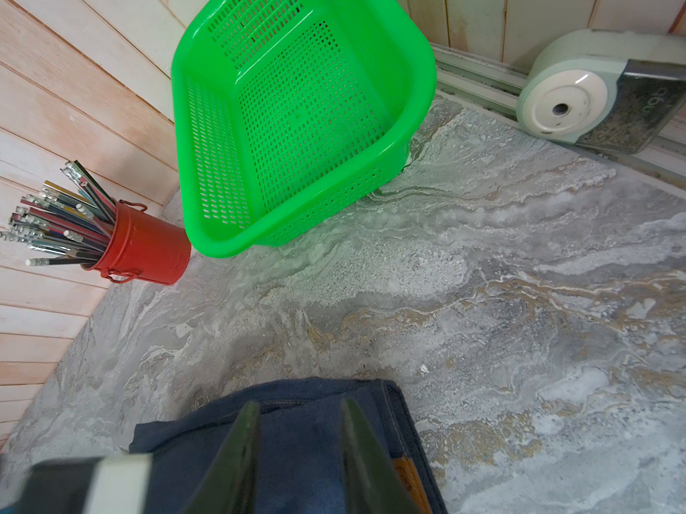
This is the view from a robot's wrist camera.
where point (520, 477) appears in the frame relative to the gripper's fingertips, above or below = below
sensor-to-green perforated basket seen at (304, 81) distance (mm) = 409
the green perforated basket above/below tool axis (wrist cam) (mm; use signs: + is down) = -110
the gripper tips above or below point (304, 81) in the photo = below
